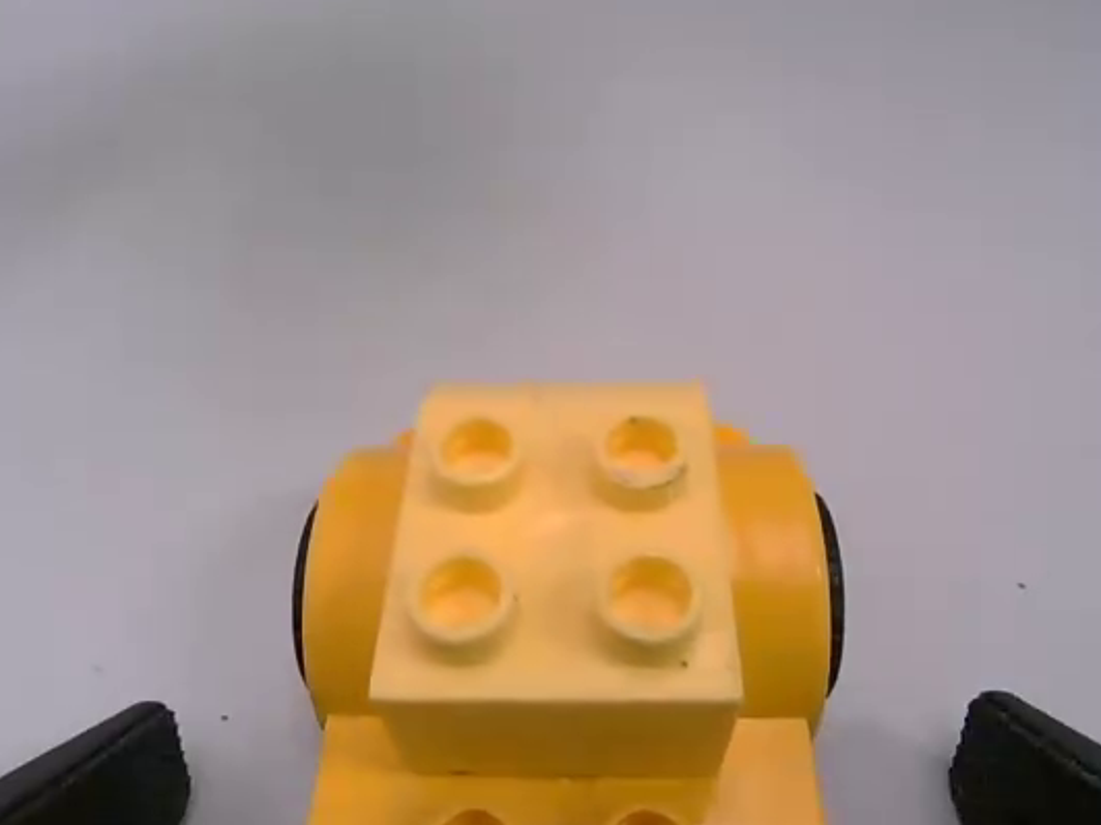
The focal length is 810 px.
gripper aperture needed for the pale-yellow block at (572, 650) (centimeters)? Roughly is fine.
Just about 3 centimetres.
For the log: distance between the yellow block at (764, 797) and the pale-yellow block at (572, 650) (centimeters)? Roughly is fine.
Looks like 3 centimetres.
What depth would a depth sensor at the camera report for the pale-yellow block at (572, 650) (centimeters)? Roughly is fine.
About 7 centimetres.
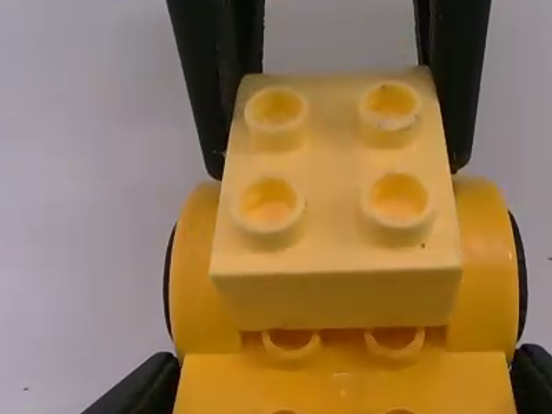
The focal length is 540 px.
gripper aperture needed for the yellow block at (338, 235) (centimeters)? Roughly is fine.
Just about 3 centimetres.
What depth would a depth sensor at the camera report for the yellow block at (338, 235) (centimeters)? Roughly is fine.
About 7 centimetres.
